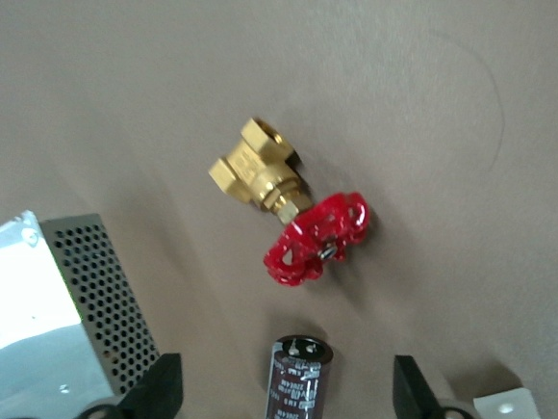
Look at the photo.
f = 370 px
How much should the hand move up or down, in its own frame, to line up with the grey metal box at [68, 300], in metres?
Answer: Move the gripper 0.026 m up.
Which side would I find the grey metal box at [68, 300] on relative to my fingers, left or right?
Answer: It's left for the grey metal box at [68, 300].
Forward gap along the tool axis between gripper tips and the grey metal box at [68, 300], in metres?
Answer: 0.029 m in the pointing direction.
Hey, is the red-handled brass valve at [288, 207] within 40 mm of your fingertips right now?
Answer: No.
